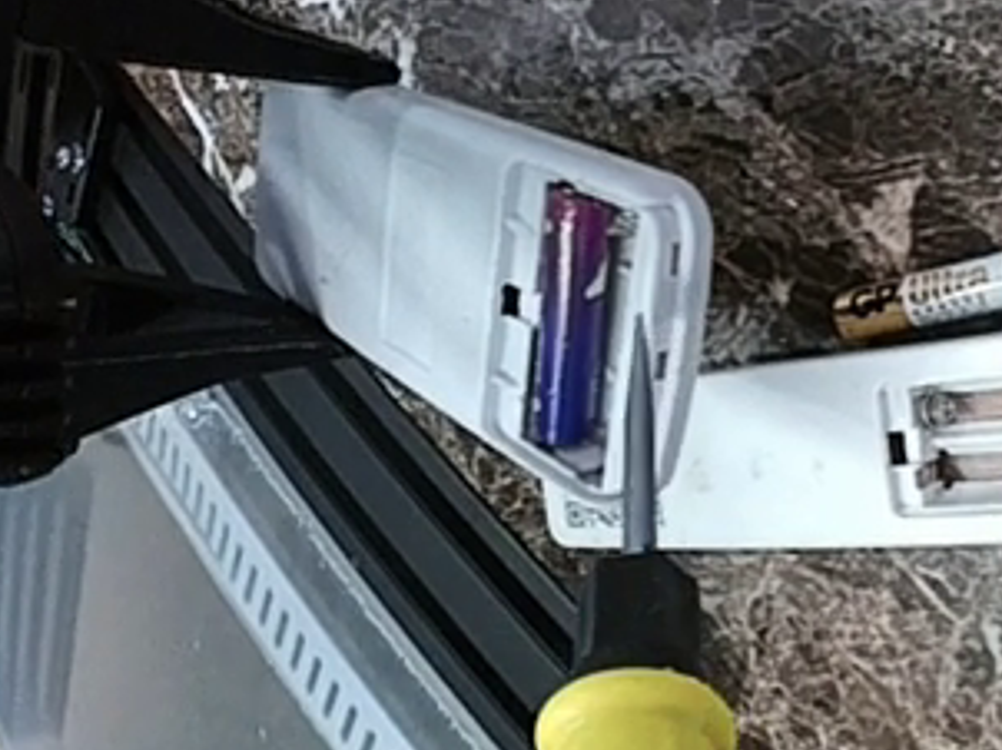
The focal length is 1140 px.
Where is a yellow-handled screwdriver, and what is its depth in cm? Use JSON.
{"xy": [635, 735], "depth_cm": 9.6}
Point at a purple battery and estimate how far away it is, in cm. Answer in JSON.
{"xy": [575, 220], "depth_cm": 17.6}
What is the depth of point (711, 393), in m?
0.220
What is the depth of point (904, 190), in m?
0.214
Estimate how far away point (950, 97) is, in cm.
20.6
